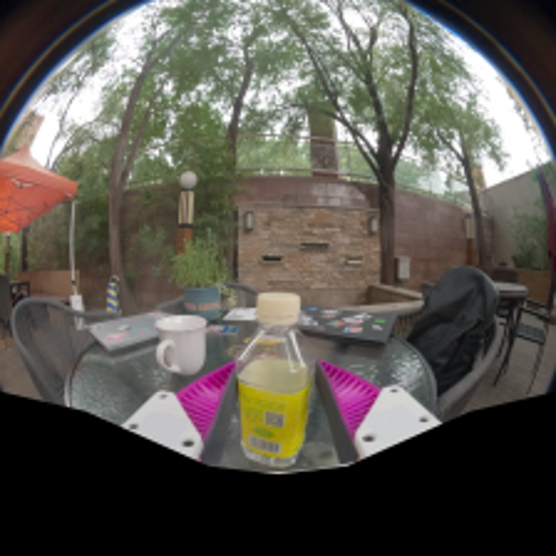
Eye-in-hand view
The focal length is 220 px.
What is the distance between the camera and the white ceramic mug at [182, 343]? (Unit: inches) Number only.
12.1
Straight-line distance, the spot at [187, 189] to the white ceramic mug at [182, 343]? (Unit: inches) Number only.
102.7
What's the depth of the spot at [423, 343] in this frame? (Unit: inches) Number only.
20.4
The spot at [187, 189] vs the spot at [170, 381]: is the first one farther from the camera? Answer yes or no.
Yes.
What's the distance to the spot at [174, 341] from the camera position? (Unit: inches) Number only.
11.9
